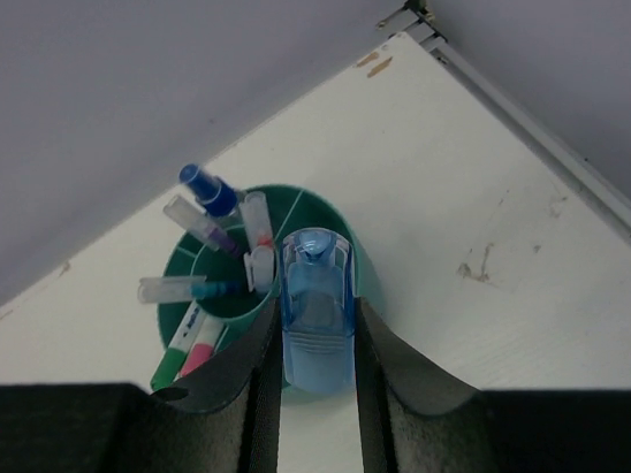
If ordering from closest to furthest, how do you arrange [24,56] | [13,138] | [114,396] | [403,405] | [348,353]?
[114,396], [403,405], [348,353], [24,56], [13,138]

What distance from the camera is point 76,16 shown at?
0.37 m

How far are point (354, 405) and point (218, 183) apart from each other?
0.19 metres

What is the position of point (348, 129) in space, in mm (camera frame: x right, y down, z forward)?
(32, -105, 446)

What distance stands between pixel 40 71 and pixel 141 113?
0.09 metres

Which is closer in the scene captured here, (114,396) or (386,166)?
(114,396)

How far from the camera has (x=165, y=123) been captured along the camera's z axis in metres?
0.48

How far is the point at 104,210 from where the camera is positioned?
51.8 centimetres

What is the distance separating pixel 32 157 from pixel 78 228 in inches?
4.11

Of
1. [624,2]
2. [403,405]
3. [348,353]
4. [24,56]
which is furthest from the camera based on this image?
[24,56]

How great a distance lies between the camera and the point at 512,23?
383mm

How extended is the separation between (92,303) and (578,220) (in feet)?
1.49

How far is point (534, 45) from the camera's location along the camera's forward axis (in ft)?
1.22

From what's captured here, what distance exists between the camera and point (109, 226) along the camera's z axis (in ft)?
1.68

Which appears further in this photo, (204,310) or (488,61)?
(488,61)

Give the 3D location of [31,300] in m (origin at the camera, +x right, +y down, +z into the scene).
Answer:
(-0.313, 0.071, 0.499)

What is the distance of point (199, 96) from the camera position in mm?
473

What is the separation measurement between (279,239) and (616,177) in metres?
0.27

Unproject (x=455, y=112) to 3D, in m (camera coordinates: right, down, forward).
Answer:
(0.128, -0.114, 0.413)

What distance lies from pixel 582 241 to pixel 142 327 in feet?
1.27

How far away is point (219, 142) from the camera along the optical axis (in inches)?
19.96

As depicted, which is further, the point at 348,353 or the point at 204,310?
the point at 204,310

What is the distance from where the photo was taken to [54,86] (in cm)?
40.1
